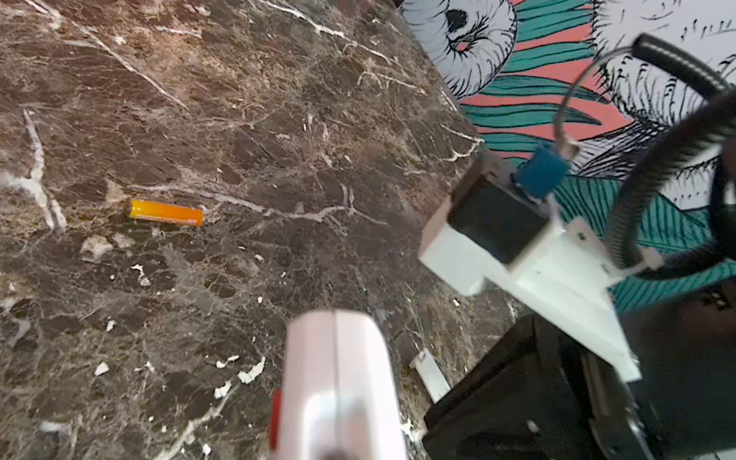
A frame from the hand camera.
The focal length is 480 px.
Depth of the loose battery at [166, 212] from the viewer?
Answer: 267mm
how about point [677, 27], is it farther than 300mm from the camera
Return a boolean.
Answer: true
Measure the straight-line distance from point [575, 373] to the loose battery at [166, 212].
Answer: 217mm
